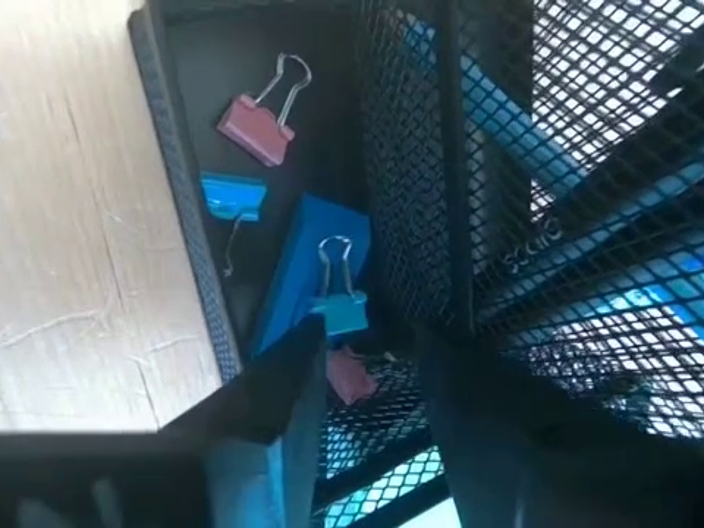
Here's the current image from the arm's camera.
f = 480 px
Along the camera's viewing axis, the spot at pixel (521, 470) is 6.2 centimetres out.
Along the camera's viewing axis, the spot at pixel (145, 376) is 10.7 centimetres out.
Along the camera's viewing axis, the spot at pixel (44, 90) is 8.5 centimetres out.
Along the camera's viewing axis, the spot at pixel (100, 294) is 9.8 centimetres out.
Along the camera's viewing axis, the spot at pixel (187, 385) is 11.3 centimetres out.
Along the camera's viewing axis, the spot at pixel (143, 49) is 8.9 centimetres out.
